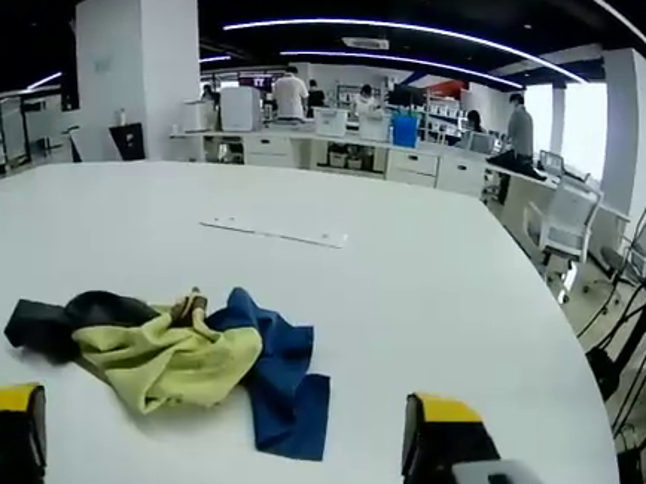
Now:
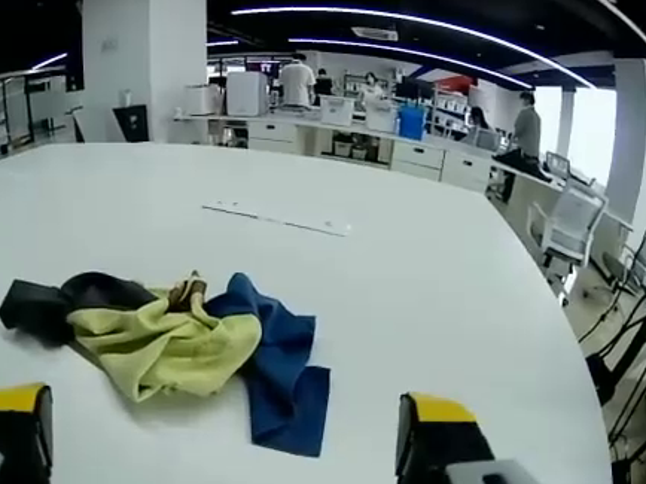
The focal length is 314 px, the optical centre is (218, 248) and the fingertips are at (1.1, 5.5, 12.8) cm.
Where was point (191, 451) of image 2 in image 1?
[195, 459]
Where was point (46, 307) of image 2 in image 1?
[52, 325]
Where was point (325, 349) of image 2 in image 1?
[323, 357]
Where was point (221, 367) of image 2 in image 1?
[223, 378]
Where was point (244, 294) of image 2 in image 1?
[244, 308]
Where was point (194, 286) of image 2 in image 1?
[195, 302]
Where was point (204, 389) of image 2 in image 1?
[208, 400]
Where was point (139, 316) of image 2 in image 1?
[143, 332]
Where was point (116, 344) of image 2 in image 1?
[122, 360]
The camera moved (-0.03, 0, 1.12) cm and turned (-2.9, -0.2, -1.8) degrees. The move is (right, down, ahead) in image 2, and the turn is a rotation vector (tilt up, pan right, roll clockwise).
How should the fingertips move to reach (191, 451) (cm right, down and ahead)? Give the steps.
Match in image 1: (195, 459)
Lens distortion: too large to triangulate
Depth by eye ≈ 20.4 cm
Right of the camera ≈ -2.1 cm
Down from the camera ≈ 15.7 cm
From the fingertips = (right, down, depth) − fingertips = (-2.1, 15.7, 20.4) − (1.1, 5.5, 12.8) = (-3.2, 10.2, 7.6) cm
Would the fingertips close on that exact spot? no
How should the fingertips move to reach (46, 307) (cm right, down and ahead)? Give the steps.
Match in image 1: (52, 325)
Lens distortion: too large to triangulate
Depth by eye ≈ 30.0 cm
Right of the camera ≈ -18.7 cm
Down from the camera ≈ 6.4 cm
From the fingertips = (right, down, depth) − fingertips = (-18.7, 6.4, 30.0) − (1.1, 5.5, 12.8) = (-19.8, 0.9, 17.2) cm
Would the fingertips close on that exact spot? no
